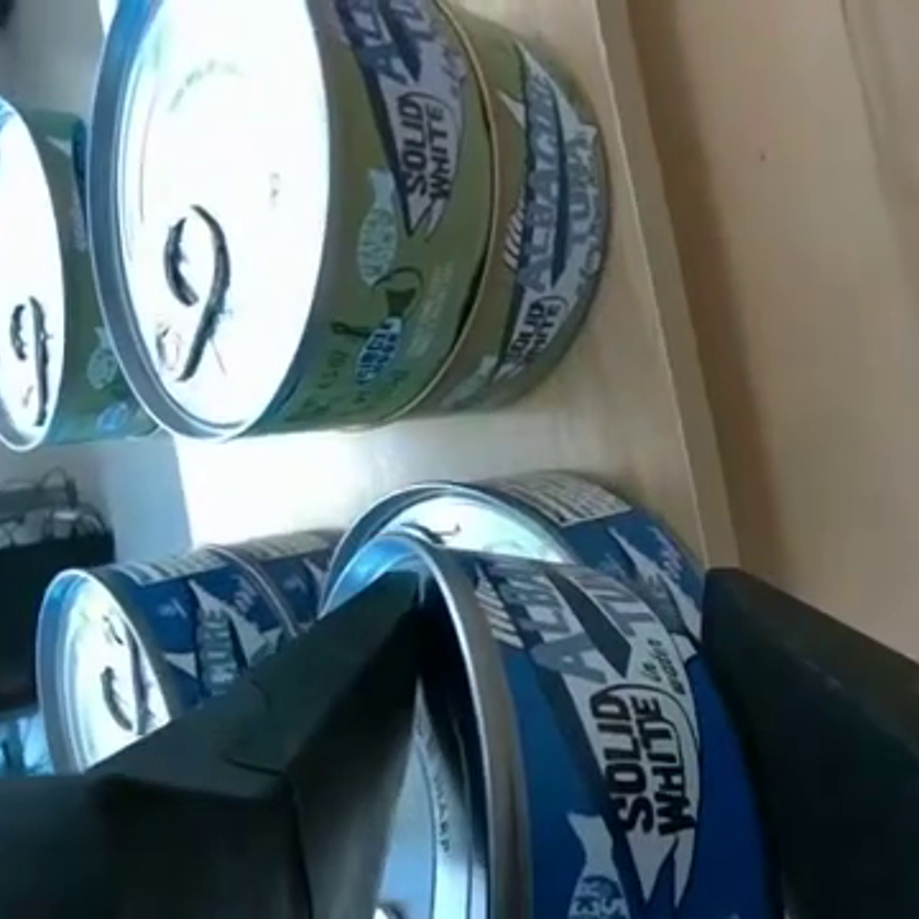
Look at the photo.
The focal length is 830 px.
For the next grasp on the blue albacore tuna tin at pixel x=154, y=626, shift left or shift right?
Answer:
Left.
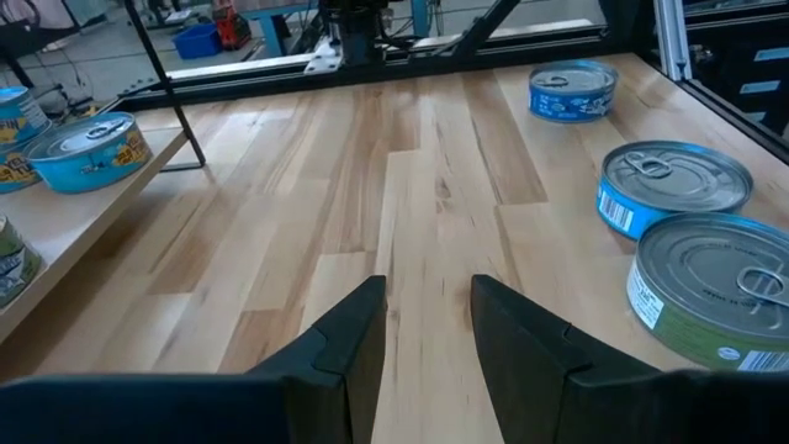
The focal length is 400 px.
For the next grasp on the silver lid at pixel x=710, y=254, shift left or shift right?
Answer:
Right.
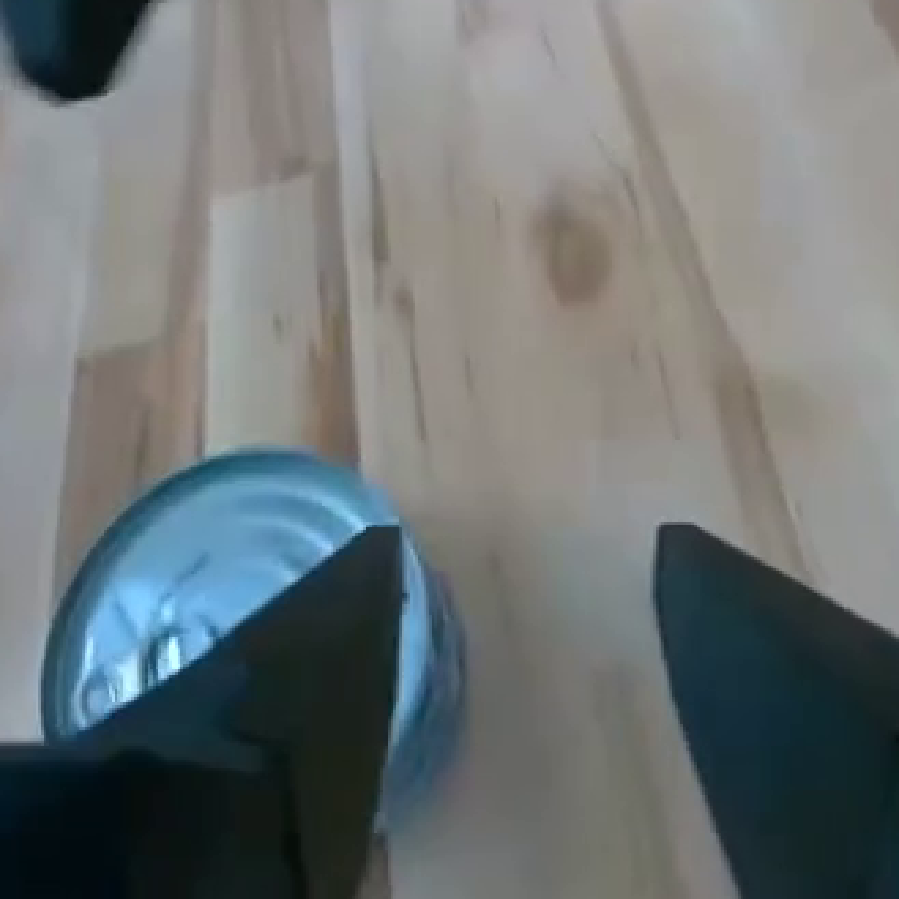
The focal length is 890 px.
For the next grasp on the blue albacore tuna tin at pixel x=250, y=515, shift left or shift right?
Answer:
Left.
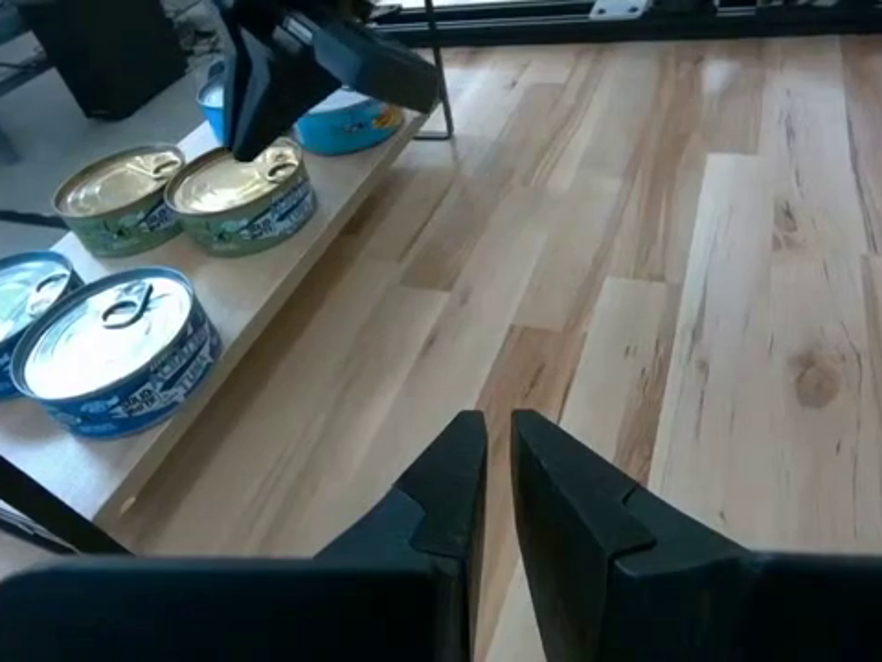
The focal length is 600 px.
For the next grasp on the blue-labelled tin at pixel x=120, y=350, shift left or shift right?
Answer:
Left.
